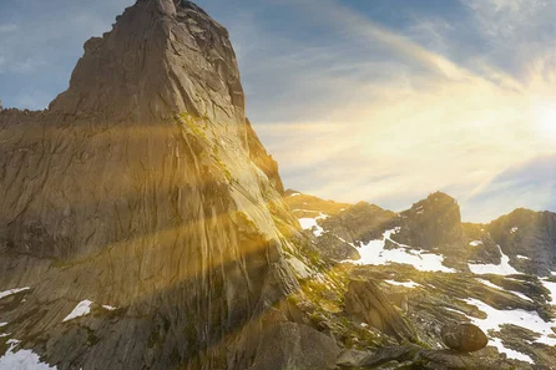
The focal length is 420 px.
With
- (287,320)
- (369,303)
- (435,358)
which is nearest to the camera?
(435,358)

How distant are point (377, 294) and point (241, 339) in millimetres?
25843

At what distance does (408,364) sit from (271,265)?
38036 mm

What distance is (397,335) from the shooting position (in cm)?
7297

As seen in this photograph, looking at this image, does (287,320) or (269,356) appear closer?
(269,356)

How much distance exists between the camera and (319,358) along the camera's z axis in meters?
50.7

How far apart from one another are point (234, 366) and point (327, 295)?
2207 cm

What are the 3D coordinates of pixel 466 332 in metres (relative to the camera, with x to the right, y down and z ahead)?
(19.10, 15.22, 43.00)

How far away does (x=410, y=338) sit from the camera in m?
74.2

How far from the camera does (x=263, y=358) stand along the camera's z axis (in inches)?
2003

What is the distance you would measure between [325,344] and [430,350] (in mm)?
14063

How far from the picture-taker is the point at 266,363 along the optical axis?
49.6 metres

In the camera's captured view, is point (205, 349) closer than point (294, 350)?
No

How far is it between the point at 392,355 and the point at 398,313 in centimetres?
3200

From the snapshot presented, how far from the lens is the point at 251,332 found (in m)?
69.1

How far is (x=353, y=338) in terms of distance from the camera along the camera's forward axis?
61.1m

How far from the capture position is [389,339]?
66.5m

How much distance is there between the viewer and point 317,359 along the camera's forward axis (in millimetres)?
50422

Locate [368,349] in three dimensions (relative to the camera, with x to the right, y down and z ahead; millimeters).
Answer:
(12186, 22682, 56972)

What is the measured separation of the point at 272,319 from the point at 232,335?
13.4 meters

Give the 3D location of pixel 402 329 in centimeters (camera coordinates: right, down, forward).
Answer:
(2184, 2608, 7459)

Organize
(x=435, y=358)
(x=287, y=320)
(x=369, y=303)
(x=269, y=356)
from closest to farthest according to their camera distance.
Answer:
(x=435, y=358), (x=269, y=356), (x=287, y=320), (x=369, y=303)

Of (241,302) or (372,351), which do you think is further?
(241,302)
